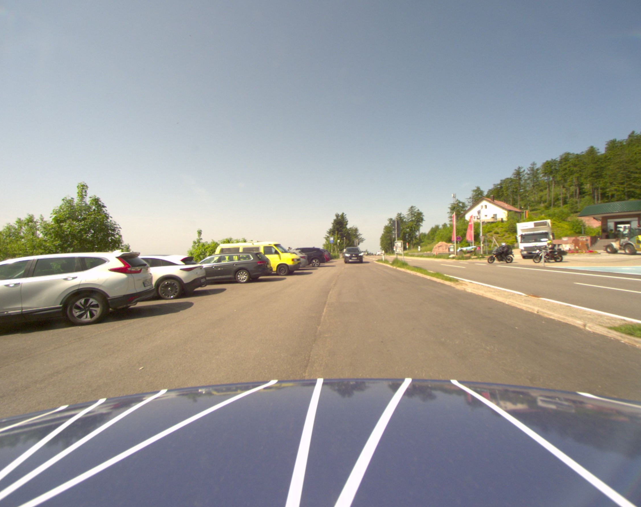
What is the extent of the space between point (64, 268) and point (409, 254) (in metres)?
52.6

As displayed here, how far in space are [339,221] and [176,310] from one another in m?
62.8

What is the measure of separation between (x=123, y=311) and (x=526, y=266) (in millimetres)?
24513

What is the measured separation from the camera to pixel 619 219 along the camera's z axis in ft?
106

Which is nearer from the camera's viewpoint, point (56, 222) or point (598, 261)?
point (56, 222)

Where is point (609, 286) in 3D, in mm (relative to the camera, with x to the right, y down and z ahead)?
(10781, 1212, 9727)

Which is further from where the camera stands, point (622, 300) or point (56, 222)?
point (56, 222)

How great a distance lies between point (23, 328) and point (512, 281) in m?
16.5

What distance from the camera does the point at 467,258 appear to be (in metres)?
30.4

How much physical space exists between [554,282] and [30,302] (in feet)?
54.7

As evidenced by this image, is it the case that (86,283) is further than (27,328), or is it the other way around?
(27,328)

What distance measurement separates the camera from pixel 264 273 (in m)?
12.1

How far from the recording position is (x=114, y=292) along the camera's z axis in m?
5.96

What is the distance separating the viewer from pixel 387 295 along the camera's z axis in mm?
8731

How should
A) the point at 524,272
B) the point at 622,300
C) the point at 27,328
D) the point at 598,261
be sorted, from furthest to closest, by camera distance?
the point at 598,261
the point at 524,272
the point at 622,300
the point at 27,328

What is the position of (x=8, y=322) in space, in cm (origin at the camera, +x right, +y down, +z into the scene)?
(-641, 141, 540)

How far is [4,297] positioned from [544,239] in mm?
34545

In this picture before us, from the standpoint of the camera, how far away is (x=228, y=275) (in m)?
11.9

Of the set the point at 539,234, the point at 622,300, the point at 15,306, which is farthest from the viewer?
the point at 539,234

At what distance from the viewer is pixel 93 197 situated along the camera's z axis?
13098 millimetres

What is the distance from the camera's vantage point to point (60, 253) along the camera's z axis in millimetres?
11294

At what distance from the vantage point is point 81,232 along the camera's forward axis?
455 inches

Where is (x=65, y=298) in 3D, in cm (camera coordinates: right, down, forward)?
(-551, 97, 567)
